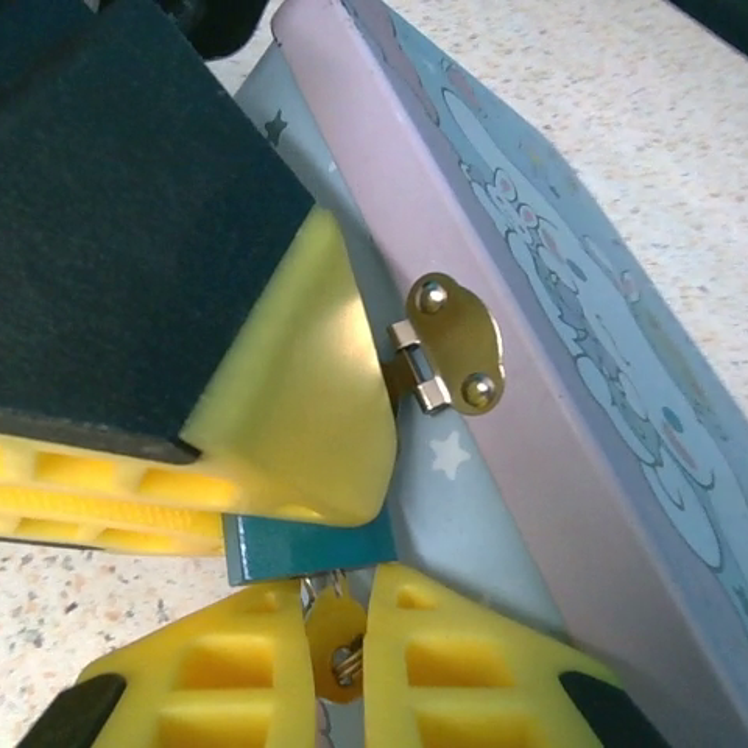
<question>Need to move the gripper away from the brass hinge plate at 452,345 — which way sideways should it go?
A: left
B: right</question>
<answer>A: left</answer>
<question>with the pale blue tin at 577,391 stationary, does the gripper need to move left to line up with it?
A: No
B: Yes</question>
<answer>A: No</answer>
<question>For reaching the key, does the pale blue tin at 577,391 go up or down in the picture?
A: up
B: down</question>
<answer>B: down</answer>
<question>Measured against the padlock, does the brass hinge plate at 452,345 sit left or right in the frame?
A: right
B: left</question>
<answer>A: right</answer>
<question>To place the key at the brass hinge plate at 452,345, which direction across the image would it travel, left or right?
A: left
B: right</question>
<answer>B: right</answer>
